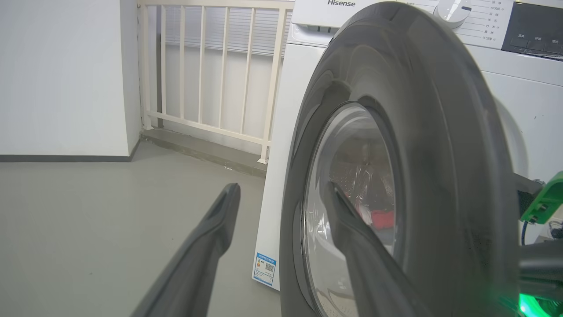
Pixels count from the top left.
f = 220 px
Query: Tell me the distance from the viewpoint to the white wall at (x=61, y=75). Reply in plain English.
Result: Around 1.18 m.
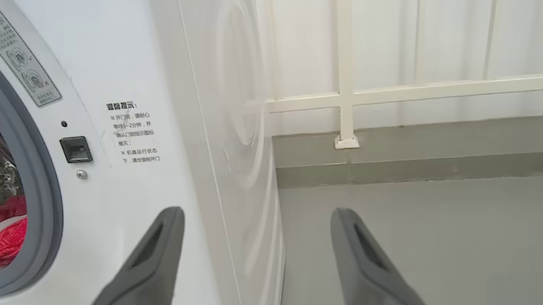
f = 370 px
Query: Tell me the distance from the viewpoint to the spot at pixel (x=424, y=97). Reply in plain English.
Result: Around 1.18 m.
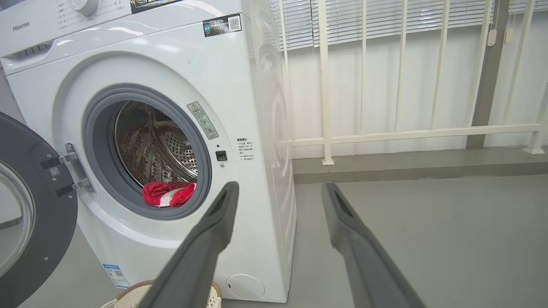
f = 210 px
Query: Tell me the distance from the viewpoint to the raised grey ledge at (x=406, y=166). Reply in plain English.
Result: Around 1.19 m.
